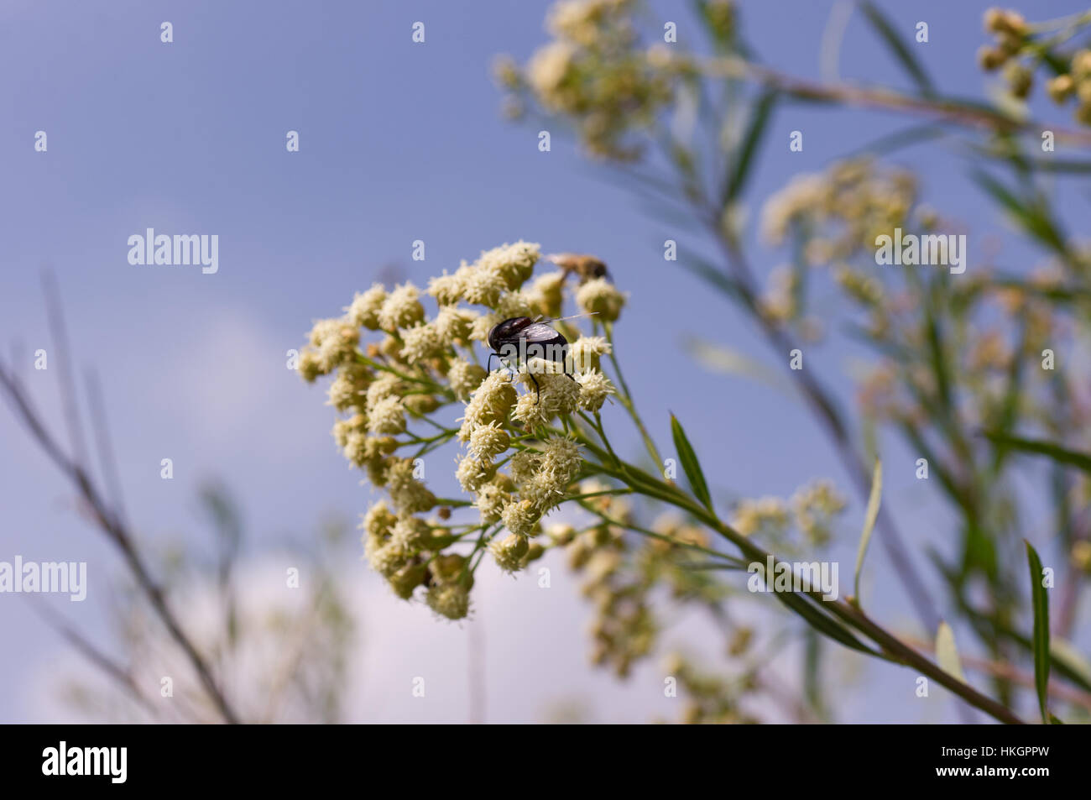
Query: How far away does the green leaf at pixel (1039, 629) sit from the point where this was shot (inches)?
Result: The green leaf at pixel (1039, 629) is at a depth of 4.5 inches.
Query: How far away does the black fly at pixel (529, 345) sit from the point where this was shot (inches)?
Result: The black fly at pixel (529, 345) is at a depth of 4.5 inches.
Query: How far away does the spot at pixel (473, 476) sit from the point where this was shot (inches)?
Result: The spot at pixel (473, 476) is at a depth of 4.4 inches.
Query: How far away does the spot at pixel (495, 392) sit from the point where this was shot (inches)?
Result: The spot at pixel (495, 392) is at a depth of 4.4 inches.
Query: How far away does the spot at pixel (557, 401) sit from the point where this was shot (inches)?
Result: The spot at pixel (557, 401) is at a depth of 4.4 inches.
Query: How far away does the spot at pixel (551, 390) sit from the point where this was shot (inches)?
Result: The spot at pixel (551, 390) is at a depth of 4.4 inches.
